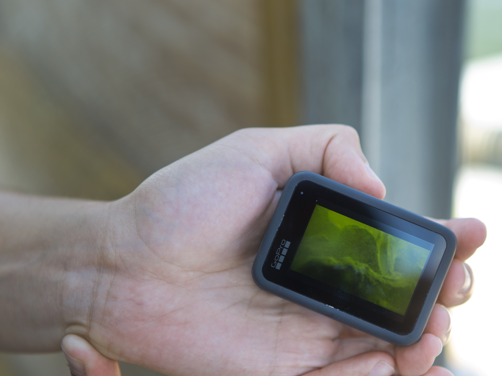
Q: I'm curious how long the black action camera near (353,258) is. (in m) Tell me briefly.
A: Around 0.061 meters, longest side.
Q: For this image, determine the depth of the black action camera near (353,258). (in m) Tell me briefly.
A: Estimated at 0.202 meters.
